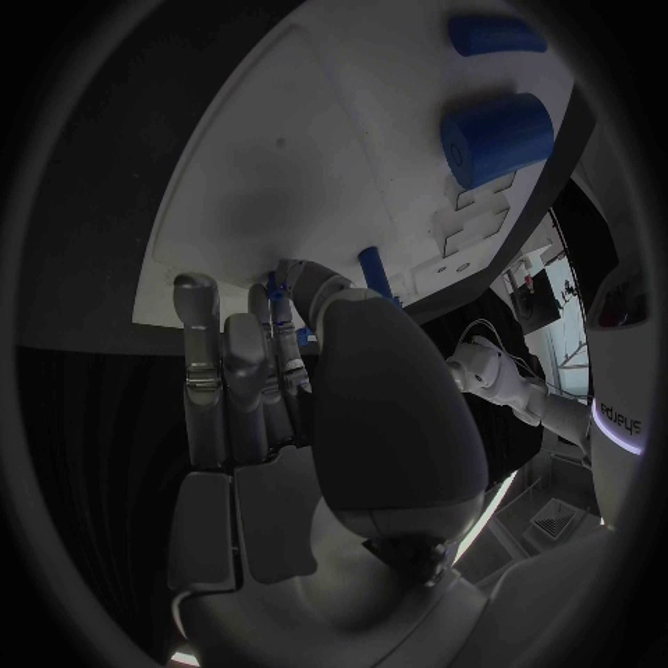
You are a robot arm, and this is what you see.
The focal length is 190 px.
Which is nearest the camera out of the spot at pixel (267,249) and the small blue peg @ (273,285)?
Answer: the spot at pixel (267,249)
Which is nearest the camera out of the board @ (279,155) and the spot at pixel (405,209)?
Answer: the board @ (279,155)
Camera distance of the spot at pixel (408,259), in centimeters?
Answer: 18.5cm
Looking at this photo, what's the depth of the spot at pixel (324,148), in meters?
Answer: 0.061m
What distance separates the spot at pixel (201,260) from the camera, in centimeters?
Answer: 8.7cm
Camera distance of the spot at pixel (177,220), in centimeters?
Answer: 6.1cm
